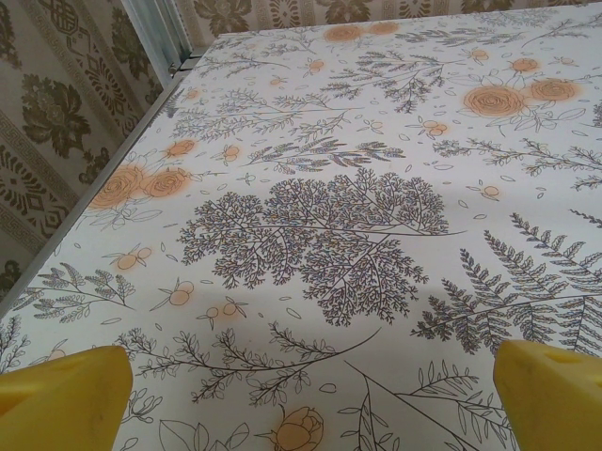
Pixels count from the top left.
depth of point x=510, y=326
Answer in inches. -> ~6.2 in.
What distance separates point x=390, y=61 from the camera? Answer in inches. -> ~12.6 in.
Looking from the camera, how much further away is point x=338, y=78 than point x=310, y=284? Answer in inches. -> ~5.1 in.
